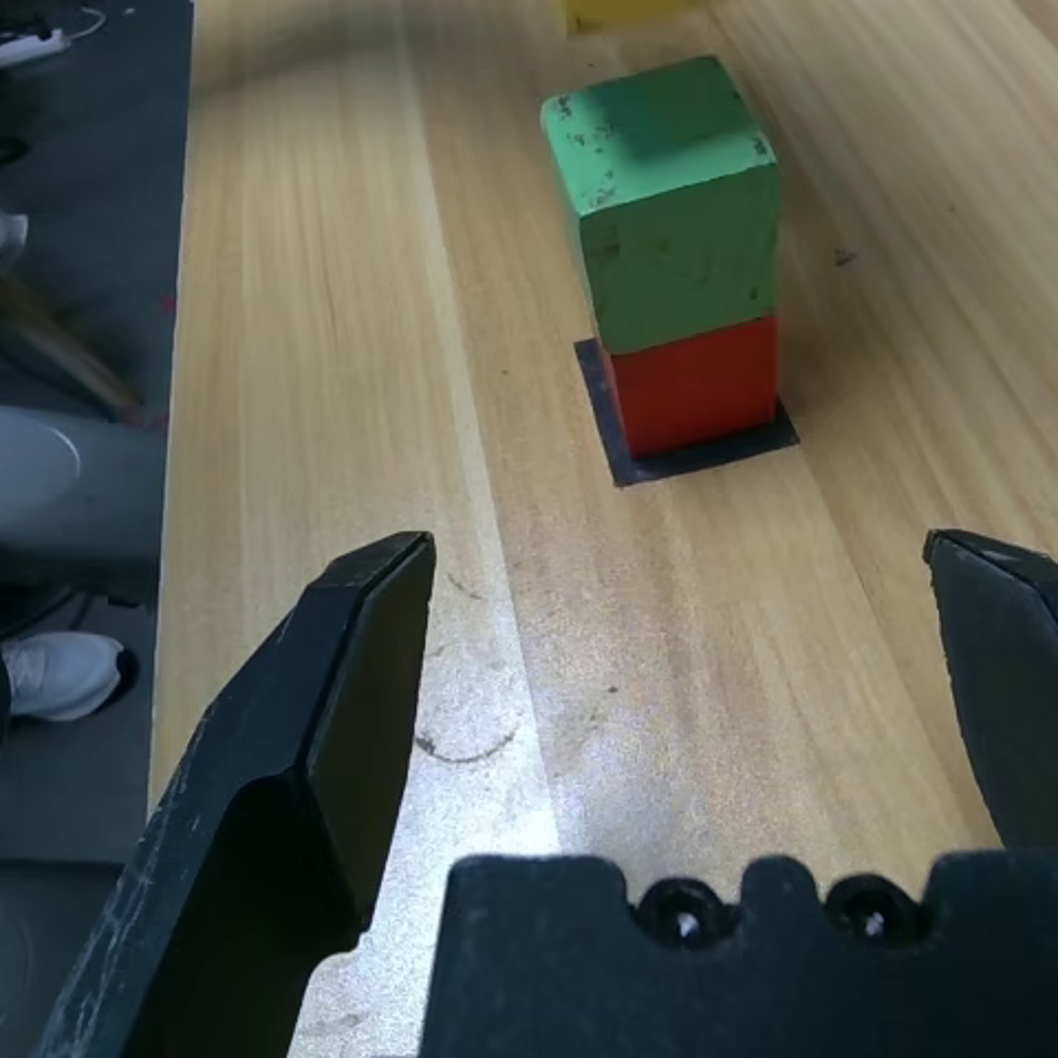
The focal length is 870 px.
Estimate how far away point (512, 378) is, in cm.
24.4
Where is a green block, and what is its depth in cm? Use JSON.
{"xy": [668, 166], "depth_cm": 16.6}
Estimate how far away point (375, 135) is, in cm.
31.9
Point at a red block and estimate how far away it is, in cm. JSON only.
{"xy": [702, 386], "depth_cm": 20.8}
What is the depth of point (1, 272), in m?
1.119
